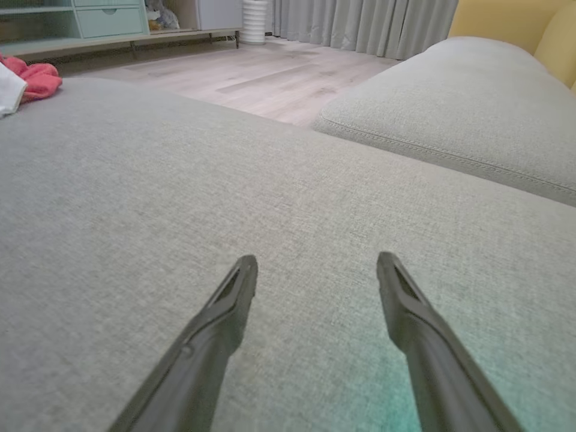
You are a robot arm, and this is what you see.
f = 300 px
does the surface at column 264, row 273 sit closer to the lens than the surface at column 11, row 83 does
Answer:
Yes.
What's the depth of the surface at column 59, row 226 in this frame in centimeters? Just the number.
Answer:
16.0
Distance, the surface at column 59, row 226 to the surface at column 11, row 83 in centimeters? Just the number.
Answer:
24.1
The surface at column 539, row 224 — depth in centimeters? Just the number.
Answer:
18.3
